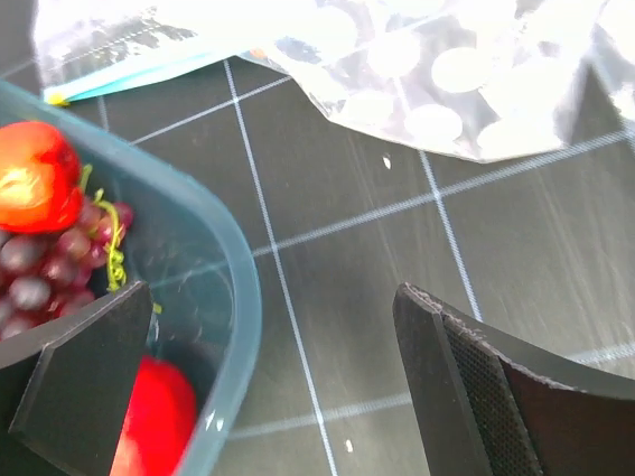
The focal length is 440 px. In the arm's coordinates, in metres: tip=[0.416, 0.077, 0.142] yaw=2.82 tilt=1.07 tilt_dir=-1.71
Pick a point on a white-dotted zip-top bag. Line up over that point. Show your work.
White-dotted zip-top bag: at (445, 64)
Going straight down, the gripper lands at: (337, 304)
Gap right in the picture ≈ 0.070 m
Gap up in the picture ≈ 0.145 m
Picture right, in the arm's axes = (cos(yaw), sin(yaw)) = (cos(2.82), sin(2.82)) = (-0.949, 0.316)
Picture up, in the arm's axes = (-sin(yaw), cos(yaw)) = (-0.316, -0.949)
Move = gap right × picture right + gap up × picture up = 0.070 × (-0.949, 0.316) + 0.145 × (-0.316, -0.949) = (-0.112, -0.115) m
New position = tip + move = (0.416, 0.077) + (-0.112, -0.115) = (0.304, -0.038) m
Distance to move = √((-0.112)² + (-0.115)²) = 0.161 m
Lined up to begin with (within 0.02 m)? 0.161 ≥ 0.02, so no
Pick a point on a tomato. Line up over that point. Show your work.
Tomato: at (148, 428)
Going straight down, the gripper lands at: (337, 304)
Gap right in the picture ≈ -0.086 m
Gap up in the picture ≈ -0.064 m
Picture right, in the arm's axes = (cos(yaw), sin(yaw)) = (cos(2.82), sin(2.82)) = (-0.949, 0.316)
Picture up, in the arm's axes = (-sin(yaw), cos(yaw)) = (-0.316, -0.949)
Move = gap right × picture right + gap up × picture up = -0.086 × (-0.949, 0.316) + (-0.064) × (-0.316, -0.949) = (0.102, 0.034) m
New position = tip + move = (0.416, 0.077) + (0.102, 0.034) = (0.518, 0.111) m
Distance to move = √(0.102² + 0.034²) = 0.108 m
Lined up to begin with (within 0.02 m)? 0.108 ≥ 0.02, so no
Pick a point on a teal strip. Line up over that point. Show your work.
Teal strip: at (125, 75)
Going straight down, the gripper lands at: (337, 304)
Gap right in the picture ≈ -0.147 m
Gap up in the picture ≈ 0.164 m
Picture right, in the arm's axes = (cos(yaw), sin(yaw)) = (cos(2.82), sin(2.82)) = (-0.949, 0.316)
Picture up, in the arm's axes = (-sin(yaw), cos(yaw)) = (-0.316, -0.949)
Move = gap right × picture right + gap up × picture up = -0.147 × (-0.949, 0.316) + 0.164 × (-0.316, -0.949) = (0.088, -0.202) m
New position = tip + move = (0.416, 0.077) + (0.088, -0.202) = (0.504, -0.125) m
Distance to move = √(0.088² + (-0.202)²) = 0.220 m
Lined up to begin with (within 0.02 m)? 0.220 ≥ 0.02, so no
